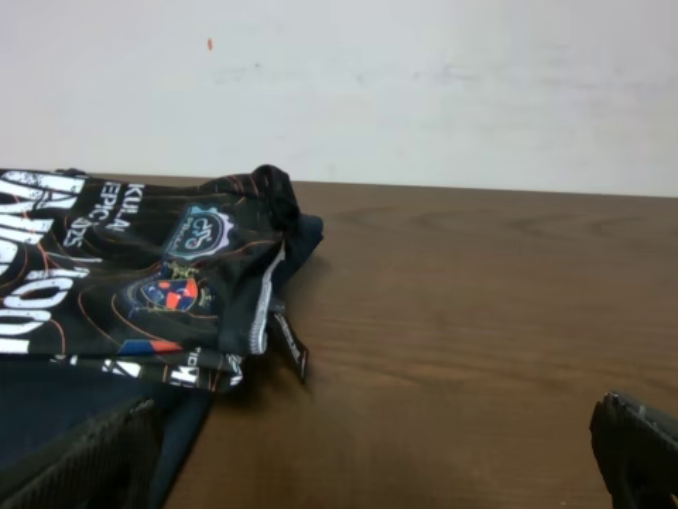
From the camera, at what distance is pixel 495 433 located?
0.914 feet

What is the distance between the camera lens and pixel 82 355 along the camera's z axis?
9.02 inches

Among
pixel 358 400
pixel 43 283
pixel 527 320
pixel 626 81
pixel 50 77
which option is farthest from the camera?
pixel 50 77

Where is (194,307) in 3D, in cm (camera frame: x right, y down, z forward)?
(-7.5, 2.8, 24.8)

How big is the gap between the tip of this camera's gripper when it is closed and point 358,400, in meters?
0.217

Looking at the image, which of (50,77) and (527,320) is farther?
(50,77)

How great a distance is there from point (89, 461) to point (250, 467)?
20.8cm

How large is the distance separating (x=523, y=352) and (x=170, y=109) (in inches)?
20.05

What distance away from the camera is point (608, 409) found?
0.281 ft

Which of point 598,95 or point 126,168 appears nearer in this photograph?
point 598,95

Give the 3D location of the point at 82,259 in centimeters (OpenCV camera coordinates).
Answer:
(-15.2, 0.3, 28.6)

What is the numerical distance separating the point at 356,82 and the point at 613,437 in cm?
52.8

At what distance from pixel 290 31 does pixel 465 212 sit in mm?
293

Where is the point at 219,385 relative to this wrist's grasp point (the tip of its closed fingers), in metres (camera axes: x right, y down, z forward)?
(-0.068, 0.033, 0.147)

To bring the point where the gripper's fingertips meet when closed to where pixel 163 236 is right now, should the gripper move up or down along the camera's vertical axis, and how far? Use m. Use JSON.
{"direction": "up", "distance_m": 0.045}

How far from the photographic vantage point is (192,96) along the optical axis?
1.926 ft

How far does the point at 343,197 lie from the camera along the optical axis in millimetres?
576

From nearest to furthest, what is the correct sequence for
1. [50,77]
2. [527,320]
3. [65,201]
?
[65,201] → [527,320] → [50,77]

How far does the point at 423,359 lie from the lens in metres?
0.334

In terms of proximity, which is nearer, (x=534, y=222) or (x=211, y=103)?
(x=534, y=222)

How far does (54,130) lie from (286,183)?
18.12 inches

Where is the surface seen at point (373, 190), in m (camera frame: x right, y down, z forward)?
(0.046, -0.083, 0.594)

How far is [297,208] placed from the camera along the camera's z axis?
0.339m

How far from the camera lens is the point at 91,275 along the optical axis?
269mm

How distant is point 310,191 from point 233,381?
37.7cm

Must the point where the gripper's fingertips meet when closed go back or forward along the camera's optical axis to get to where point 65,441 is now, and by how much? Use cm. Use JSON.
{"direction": "back", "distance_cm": 2.2}

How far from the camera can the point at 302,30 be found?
53.0 centimetres
